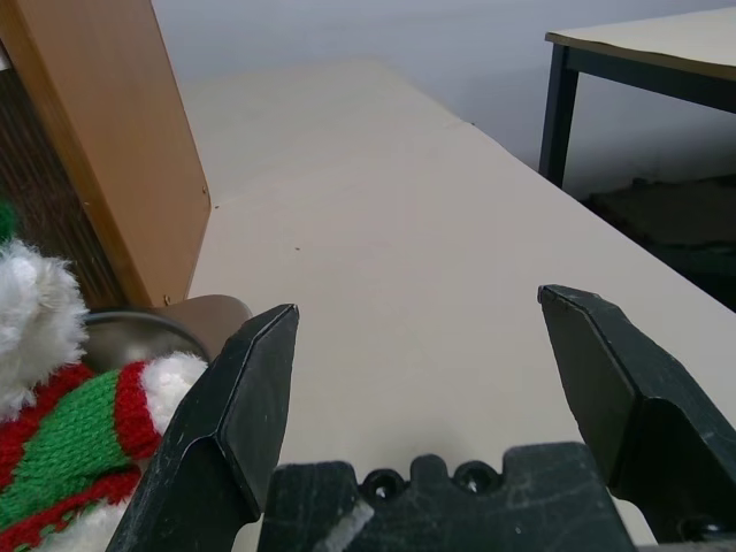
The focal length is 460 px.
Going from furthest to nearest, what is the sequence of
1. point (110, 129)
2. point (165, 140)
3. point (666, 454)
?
point (165, 140), point (110, 129), point (666, 454)

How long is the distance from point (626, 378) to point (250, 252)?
0.253 meters

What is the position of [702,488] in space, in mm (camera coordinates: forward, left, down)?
(60, -46, 29)

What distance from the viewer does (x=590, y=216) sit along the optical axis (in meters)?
0.293

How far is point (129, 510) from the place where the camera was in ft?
0.195

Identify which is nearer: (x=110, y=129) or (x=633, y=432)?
(x=633, y=432)

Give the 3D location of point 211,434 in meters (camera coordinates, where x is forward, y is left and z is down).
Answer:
(0.065, 0.022, 0.023)

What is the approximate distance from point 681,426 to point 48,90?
0.680ft

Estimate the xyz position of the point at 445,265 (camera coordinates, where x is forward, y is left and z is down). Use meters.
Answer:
(0.261, -0.048, -0.006)

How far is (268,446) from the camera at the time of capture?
8.2cm

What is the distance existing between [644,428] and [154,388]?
134mm

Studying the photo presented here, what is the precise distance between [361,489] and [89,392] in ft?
0.399

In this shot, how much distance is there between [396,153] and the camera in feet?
1.368

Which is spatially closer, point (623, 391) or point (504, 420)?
point (623, 391)

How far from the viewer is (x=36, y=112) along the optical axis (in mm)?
164

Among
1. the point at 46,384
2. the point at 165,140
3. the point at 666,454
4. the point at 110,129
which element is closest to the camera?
the point at 666,454

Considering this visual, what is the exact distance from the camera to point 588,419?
82 mm

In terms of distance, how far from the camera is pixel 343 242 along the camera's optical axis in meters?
0.293

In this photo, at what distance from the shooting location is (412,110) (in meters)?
0.525

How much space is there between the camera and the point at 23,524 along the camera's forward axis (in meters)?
0.124

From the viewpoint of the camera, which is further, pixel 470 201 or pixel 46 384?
pixel 470 201

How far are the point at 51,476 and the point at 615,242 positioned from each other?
287 millimetres

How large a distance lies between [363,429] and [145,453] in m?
0.075
